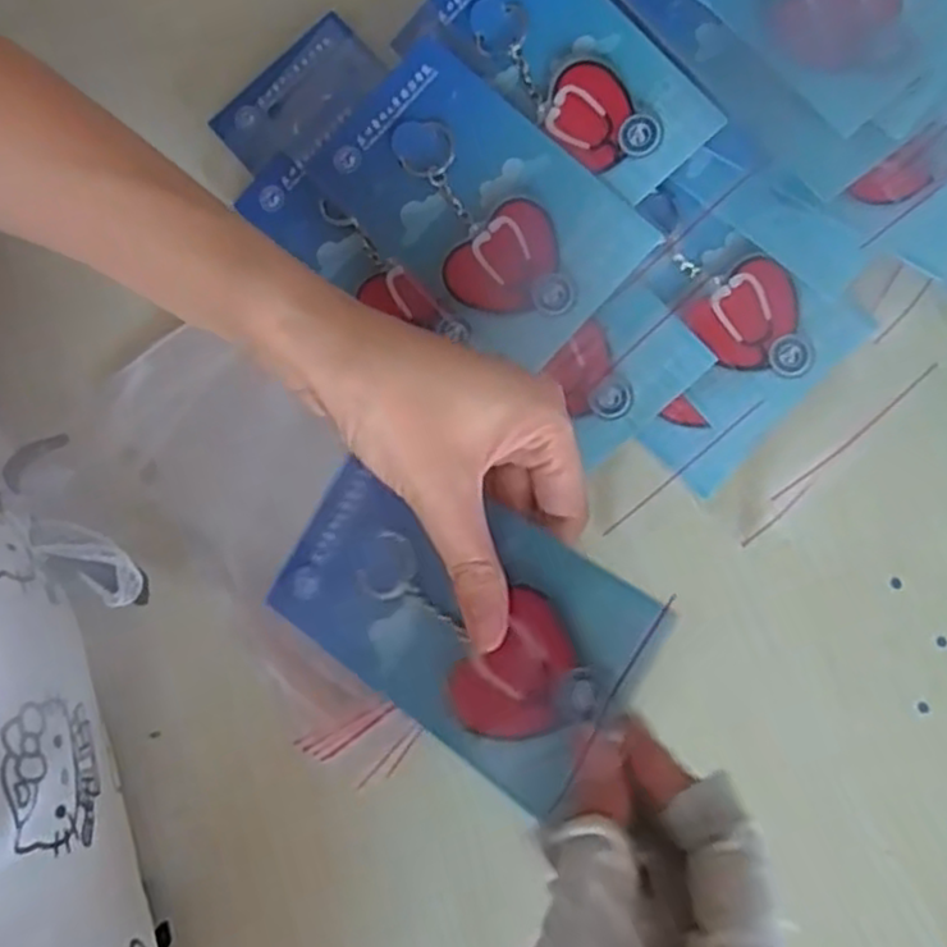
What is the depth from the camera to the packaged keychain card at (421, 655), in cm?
30.4
